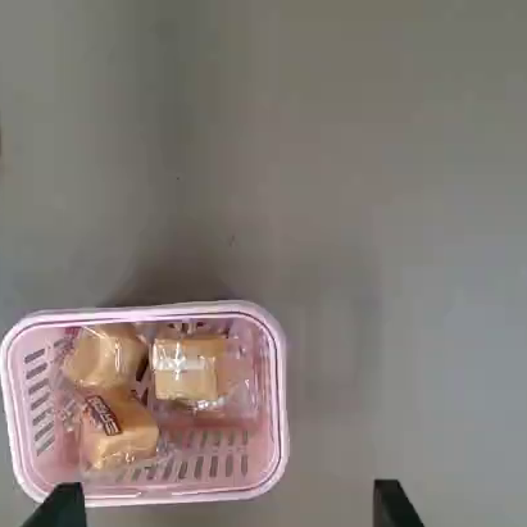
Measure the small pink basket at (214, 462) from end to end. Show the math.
Real span: about 27.4 cm
Edges: (6, 411), (285, 397)
Span in pixels = sqrt((285 - 6)^2 + (411 - 397)^2) = 279 px
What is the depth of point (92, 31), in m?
0.565
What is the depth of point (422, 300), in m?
0.618
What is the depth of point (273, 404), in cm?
49.7
